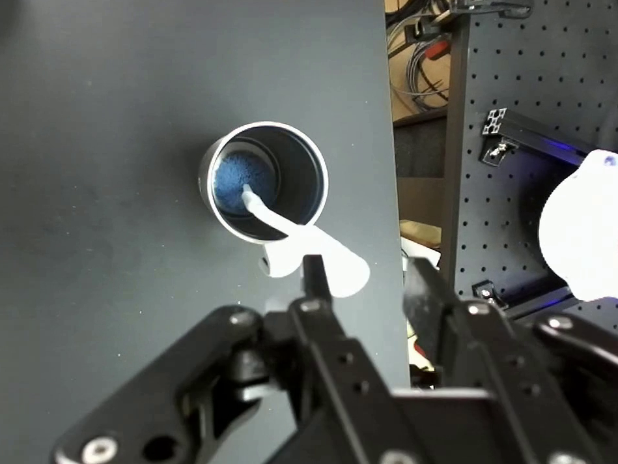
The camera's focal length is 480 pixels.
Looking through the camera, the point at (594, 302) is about 0.677 metres away.
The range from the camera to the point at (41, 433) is 0.535 metres.
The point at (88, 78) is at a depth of 0.497 metres.
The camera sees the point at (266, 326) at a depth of 0.124 metres.
